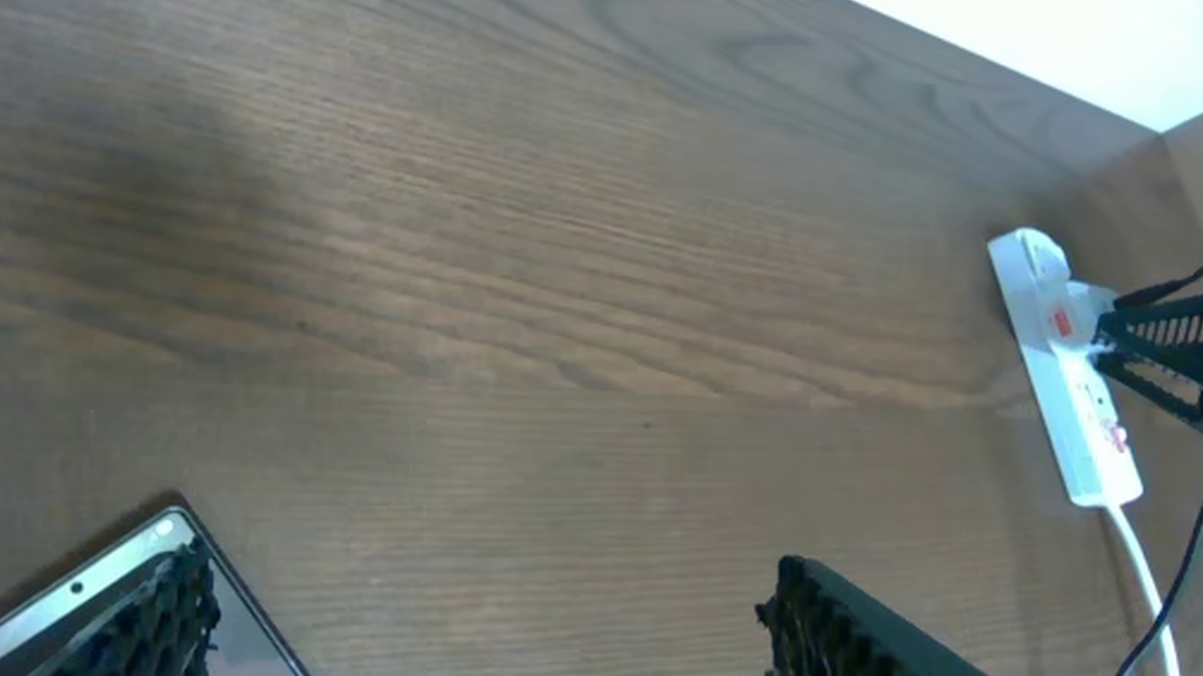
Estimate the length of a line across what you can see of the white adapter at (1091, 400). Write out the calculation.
Real size ≈ 20.3 cm
Edge pixels: (1038, 230), (1124, 502)
Apparent size = √((1124 − 1038)² + (502 − 230)²) = 285 px
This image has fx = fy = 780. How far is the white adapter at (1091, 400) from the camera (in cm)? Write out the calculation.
Depth = focal length × real size / apparent size = 780 × 20.3 / 285 = 55.6 cm
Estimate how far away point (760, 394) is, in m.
0.43
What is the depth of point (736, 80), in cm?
52.4
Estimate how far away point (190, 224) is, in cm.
31.1
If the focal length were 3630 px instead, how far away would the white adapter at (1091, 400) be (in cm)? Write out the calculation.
Depth = focal length × real size / apparent size = 3630 × 20.3 / 285 = 258.6 cm
